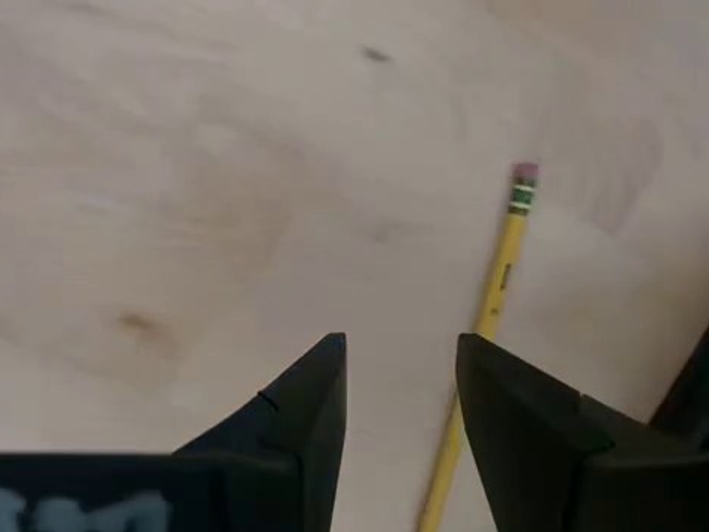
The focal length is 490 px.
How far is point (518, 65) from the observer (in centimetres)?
18.9

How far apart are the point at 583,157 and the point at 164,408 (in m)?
0.198

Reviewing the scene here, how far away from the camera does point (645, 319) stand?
0.728 ft

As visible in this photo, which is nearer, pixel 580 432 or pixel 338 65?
pixel 580 432

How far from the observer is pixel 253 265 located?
0.185 m

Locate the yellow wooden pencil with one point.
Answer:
(479,329)

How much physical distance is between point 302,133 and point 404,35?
5.2cm

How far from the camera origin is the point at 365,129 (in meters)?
0.183

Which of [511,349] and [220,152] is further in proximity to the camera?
[511,349]

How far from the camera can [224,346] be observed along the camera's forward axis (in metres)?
0.189

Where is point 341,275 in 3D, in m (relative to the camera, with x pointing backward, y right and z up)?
(-0.192, -0.005, -0.004)

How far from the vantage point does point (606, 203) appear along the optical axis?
0.679 ft

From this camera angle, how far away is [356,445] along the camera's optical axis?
20.8 centimetres

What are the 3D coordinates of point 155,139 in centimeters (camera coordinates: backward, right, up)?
(-17.0, -7.0, 4.5)

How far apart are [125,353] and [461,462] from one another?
0.496 feet

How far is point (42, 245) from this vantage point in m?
0.170

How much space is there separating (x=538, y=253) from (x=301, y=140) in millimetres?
109

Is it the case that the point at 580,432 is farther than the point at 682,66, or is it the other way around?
the point at 682,66
